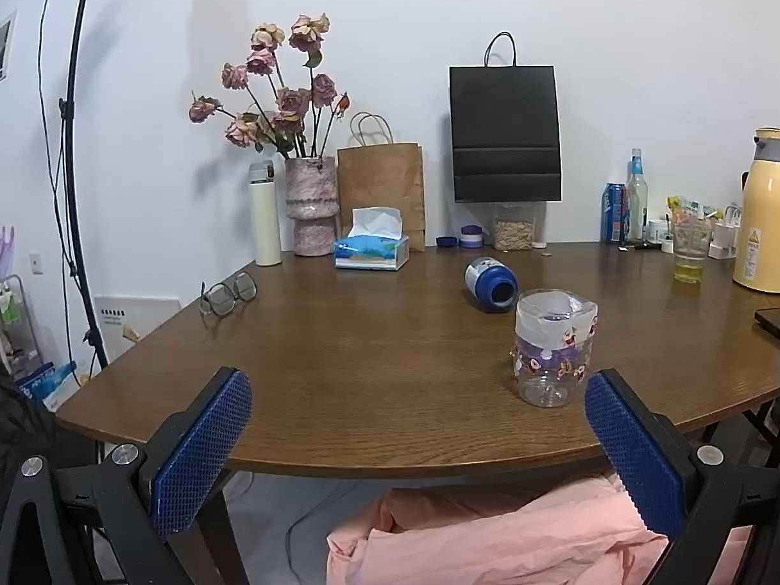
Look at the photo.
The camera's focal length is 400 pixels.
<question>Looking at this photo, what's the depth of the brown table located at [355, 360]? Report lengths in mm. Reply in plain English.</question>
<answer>In this image, the depth of the brown table located at [355, 360] is roughly 432mm.</answer>
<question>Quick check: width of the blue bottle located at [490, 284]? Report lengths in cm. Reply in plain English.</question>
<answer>In reality, the blue bottle located at [490, 284] is 7.8cm wide.</answer>
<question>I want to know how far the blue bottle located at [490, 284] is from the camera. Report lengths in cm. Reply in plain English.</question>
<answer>From the lens, the blue bottle located at [490, 284] is about 55.3cm away.</answer>
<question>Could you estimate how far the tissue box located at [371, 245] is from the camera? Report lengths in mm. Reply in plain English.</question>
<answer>In this image, the depth of the tissue box located at [371, 245] is roughly 812mm.</answer>
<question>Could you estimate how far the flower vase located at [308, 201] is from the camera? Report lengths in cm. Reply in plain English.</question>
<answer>The distance between the lens and the flower vase located at [308, 201] is 91.9cm.</answer>
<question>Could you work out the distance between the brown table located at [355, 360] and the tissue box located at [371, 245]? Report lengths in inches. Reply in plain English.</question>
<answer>The brown table located at [355, 360] and the tissue box located at [371, 245] are 16.0in apart.</answer>
